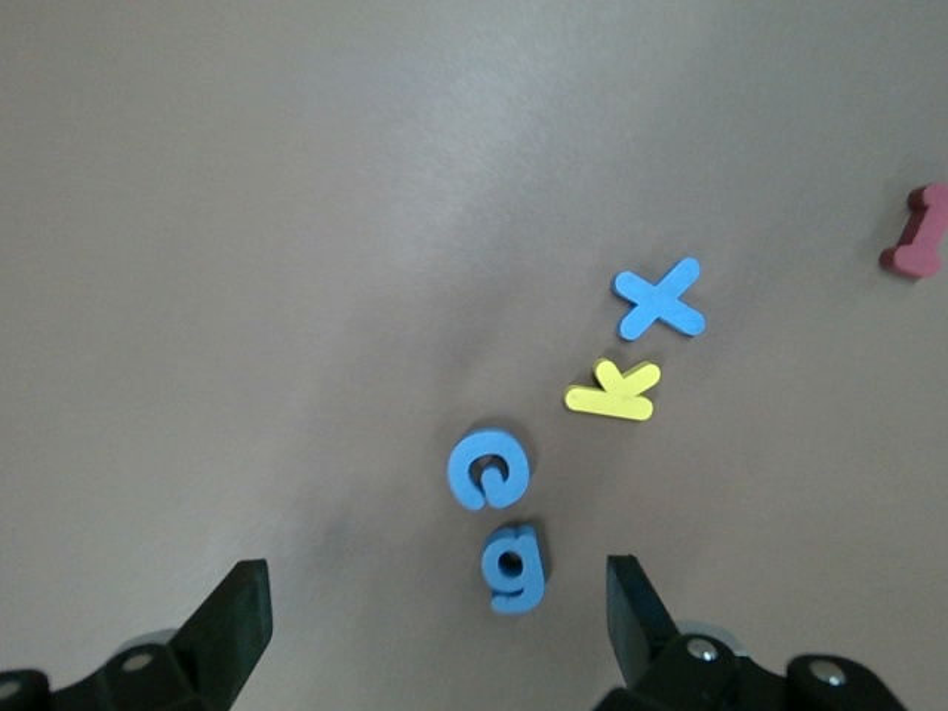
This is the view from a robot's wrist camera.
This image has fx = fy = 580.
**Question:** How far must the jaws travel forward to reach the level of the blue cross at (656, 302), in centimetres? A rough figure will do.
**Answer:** approx. 6 centimetres

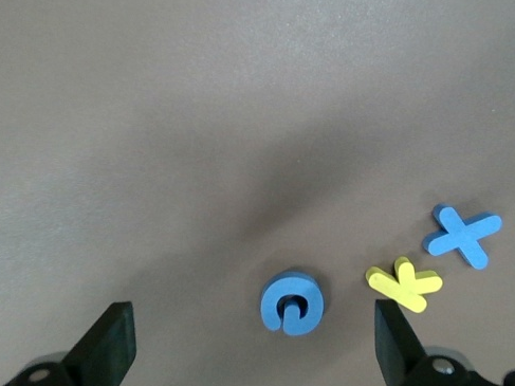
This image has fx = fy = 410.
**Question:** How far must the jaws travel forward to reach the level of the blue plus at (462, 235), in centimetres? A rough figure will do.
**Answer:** approx. 4 centimetres

